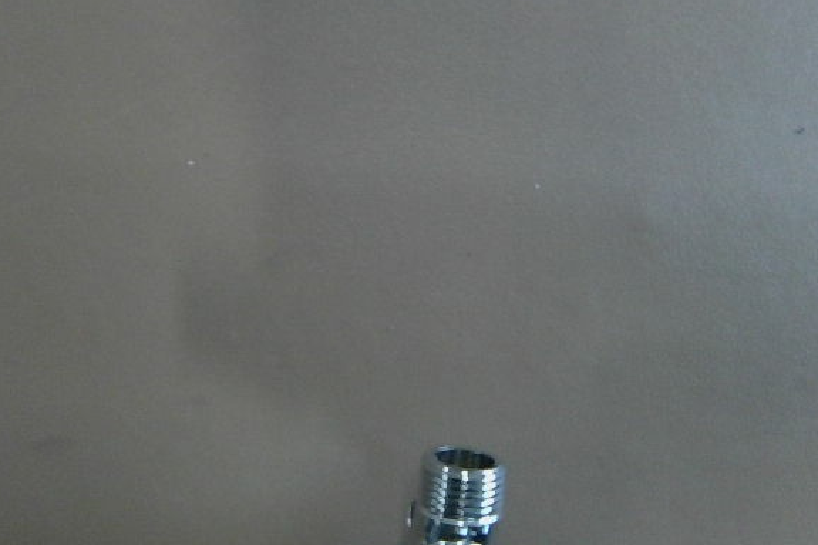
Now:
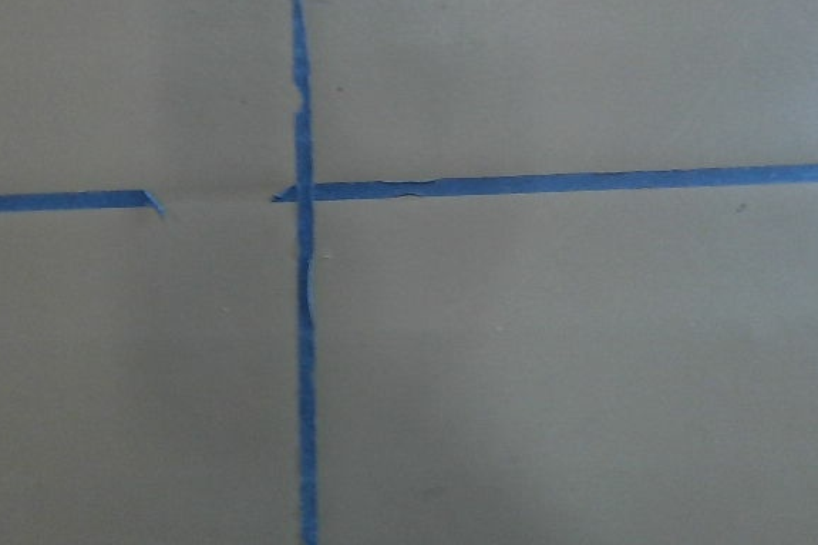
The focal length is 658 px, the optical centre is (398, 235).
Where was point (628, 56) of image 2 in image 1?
out of view
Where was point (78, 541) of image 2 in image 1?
out of view
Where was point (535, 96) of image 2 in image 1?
out of view
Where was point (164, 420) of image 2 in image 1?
out of view
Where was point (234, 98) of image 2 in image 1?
out of view
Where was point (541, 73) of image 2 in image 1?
out of view
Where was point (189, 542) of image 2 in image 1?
out of view
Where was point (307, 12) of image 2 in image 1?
out of view
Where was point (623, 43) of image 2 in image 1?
out of view
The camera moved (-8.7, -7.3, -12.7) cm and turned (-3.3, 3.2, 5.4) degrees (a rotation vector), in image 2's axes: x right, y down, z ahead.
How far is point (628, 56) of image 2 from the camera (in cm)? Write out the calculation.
In image 1: out of view, so can't triangulate
Depth ≈ 36.5 cm
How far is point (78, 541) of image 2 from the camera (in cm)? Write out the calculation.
In image 1: out of view, so can't triangulate
Depth ≈ 37.4 cm
